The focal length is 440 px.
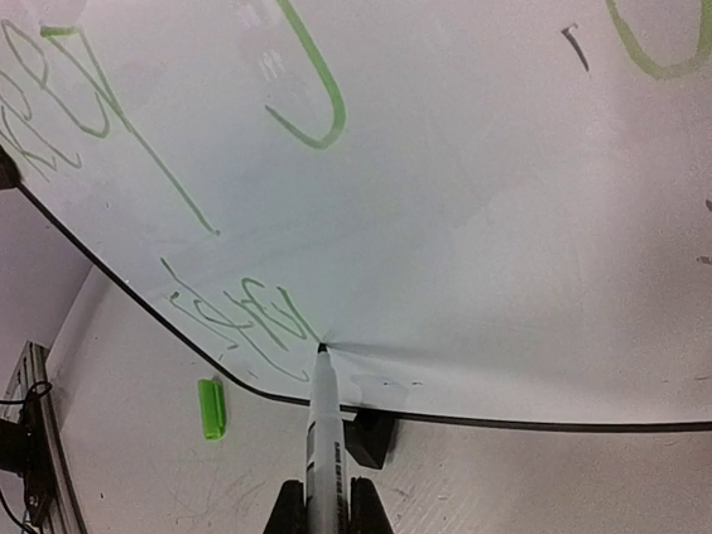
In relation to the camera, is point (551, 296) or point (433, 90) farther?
point (551, 296)

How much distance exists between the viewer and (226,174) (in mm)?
94

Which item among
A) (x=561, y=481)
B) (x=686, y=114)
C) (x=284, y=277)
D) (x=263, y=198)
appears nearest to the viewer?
(x=686, y=114)

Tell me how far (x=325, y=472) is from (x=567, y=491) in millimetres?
105

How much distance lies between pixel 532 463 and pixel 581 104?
145 mm

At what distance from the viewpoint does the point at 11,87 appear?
0.092m

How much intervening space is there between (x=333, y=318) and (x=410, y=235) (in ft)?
0.160

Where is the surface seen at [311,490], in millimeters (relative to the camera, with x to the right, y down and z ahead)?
(-10, 52, 92)

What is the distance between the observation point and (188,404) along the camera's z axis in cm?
28.5

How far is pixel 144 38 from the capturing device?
69 mm

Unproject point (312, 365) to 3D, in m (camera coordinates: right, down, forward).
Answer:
(-0.017, 0.038, 0.163)

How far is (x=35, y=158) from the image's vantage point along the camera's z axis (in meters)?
0.118

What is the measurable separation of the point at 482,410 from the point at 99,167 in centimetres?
14.9

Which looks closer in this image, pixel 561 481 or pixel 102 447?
pixel 561 481

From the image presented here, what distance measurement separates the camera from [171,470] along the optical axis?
267 mm

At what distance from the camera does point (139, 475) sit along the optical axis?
0.938 feet

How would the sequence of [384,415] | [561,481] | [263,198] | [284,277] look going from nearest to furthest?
[263,198]
[284,277]
[561,481]
[384,415]

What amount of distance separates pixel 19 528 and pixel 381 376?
1.906 feet

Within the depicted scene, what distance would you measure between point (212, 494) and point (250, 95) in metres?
0.248

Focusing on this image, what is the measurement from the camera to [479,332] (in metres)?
0.107

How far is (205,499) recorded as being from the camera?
0.238 metres

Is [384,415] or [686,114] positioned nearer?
[686,114]

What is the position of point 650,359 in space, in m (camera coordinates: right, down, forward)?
(0.073, 0.022, 0.089)
